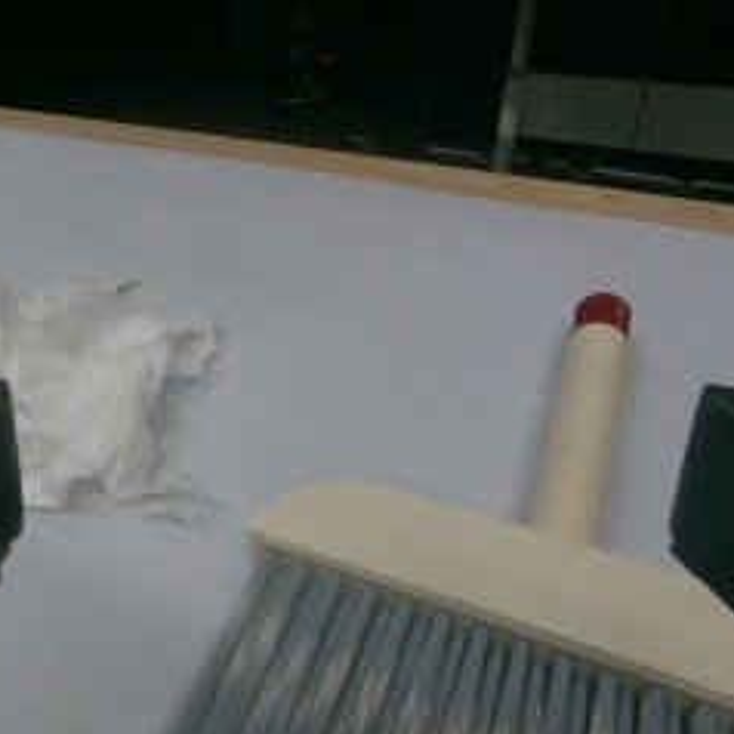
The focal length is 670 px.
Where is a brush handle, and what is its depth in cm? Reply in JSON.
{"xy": [575, 454], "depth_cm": 22.1}
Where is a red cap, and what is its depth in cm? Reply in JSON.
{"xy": [602, 309], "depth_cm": 26.8}
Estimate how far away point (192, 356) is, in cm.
27.9
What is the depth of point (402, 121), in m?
1.829
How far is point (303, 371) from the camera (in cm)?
28.0
